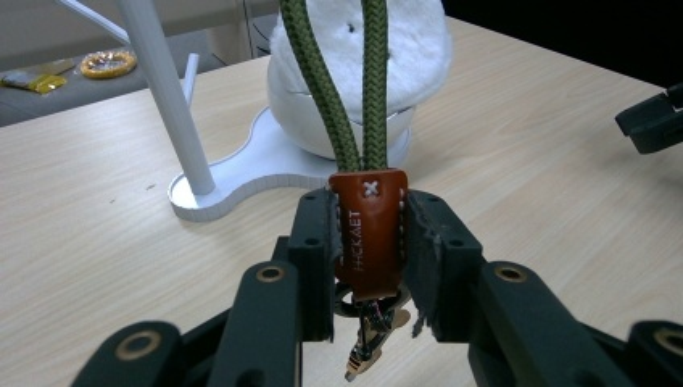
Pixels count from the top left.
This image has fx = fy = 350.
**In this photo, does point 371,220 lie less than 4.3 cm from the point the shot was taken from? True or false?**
false

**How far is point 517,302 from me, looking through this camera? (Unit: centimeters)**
approximately 6.2 cm

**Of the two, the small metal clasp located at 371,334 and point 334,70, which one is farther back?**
point 334,70

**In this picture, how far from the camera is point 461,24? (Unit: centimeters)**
approximately 66.7 cm

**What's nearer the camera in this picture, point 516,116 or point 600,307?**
point 600,307

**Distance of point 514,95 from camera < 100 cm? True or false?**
true

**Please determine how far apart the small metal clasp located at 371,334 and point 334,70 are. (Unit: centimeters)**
approximately 20.6 cm

